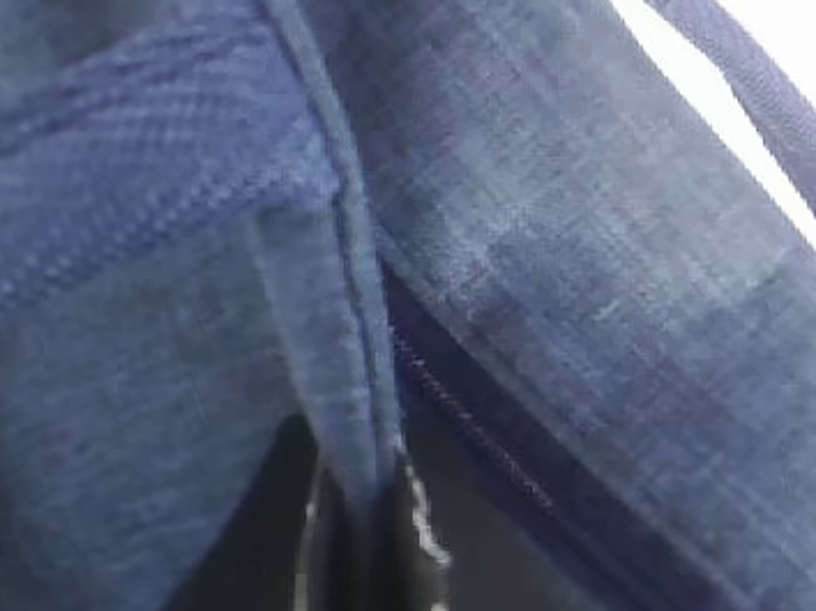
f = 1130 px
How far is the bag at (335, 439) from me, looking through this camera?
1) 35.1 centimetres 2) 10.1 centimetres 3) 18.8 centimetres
2
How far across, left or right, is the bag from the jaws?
left by 0.3 centimetres
